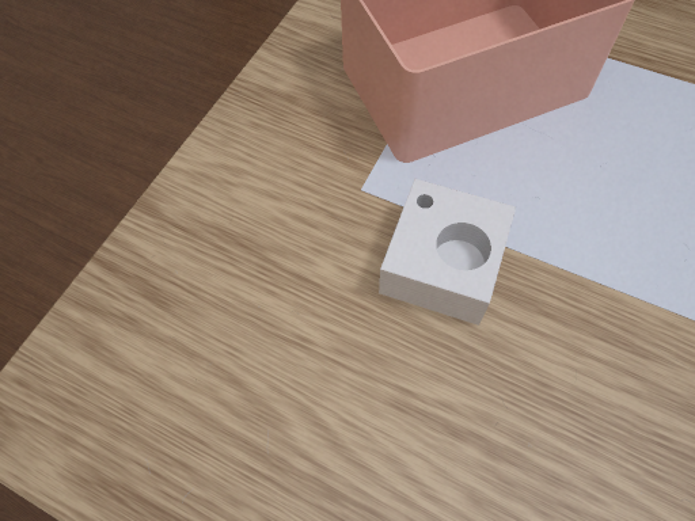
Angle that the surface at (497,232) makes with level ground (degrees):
0
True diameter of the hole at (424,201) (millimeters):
11
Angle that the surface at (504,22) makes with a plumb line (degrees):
90
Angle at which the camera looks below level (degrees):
62
